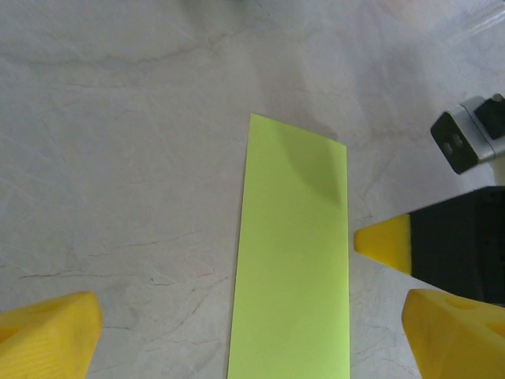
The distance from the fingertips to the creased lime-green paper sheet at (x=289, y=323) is 13.2 centimetres.
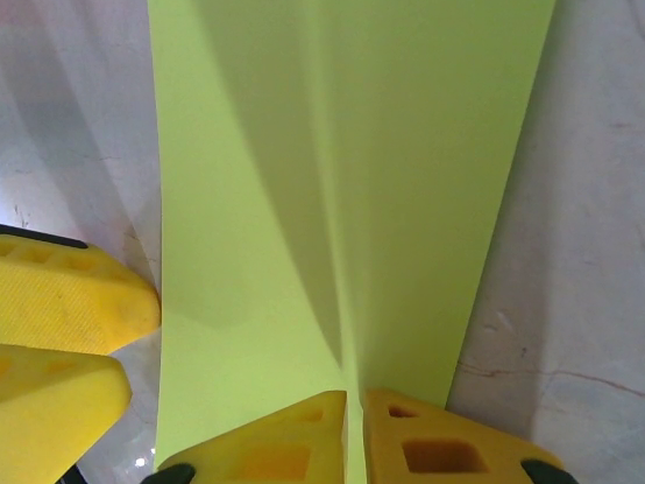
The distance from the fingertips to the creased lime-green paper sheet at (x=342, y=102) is 6.1 centimetres.
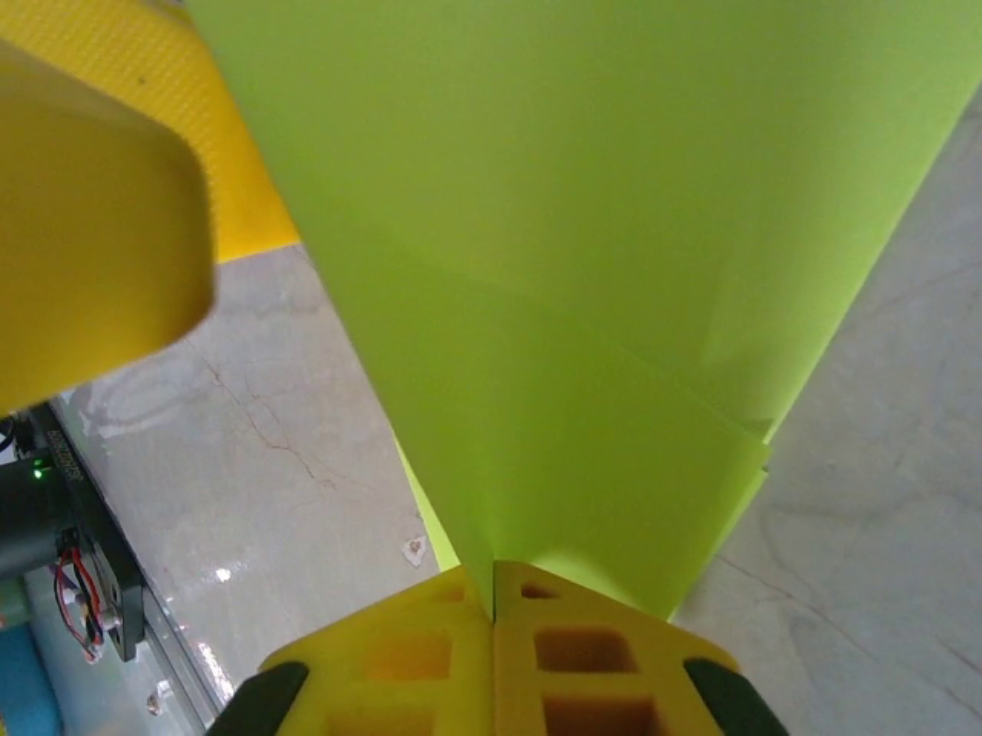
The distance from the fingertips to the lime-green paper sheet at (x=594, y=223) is 5.8 centimetres.
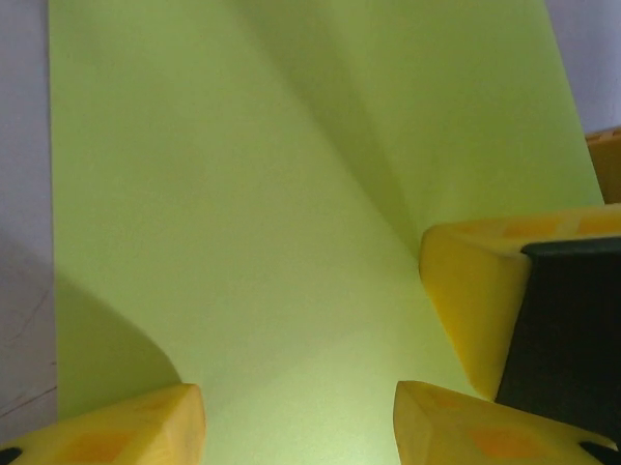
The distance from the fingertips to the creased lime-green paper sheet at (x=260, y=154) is 5.8 centimetres.
